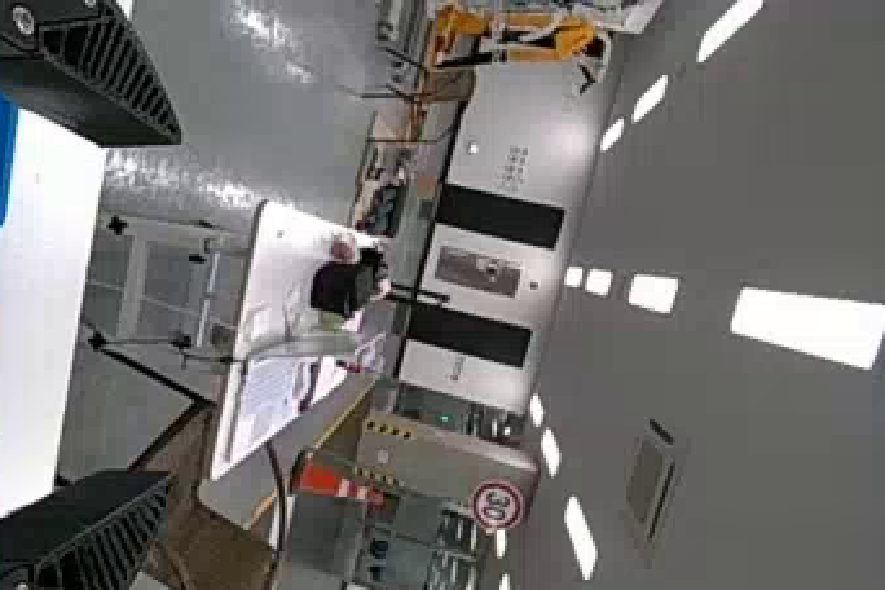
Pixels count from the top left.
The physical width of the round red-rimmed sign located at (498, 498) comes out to 43.4 cm.
